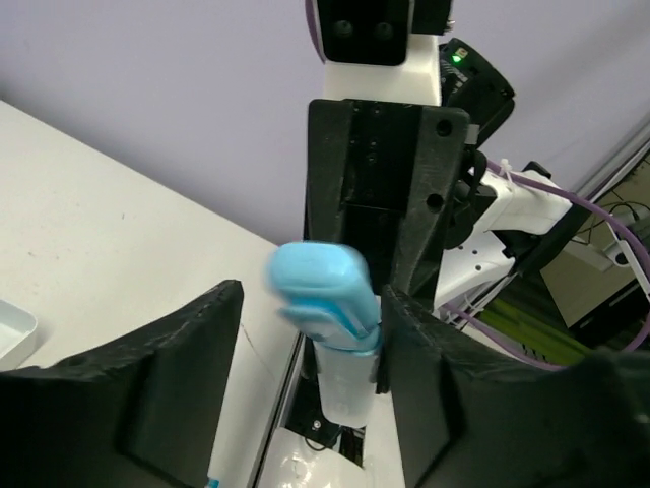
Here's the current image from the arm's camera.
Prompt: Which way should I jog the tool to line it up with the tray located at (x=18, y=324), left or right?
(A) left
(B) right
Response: A

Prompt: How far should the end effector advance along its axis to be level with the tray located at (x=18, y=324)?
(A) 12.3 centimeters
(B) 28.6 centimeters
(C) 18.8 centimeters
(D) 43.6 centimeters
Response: A

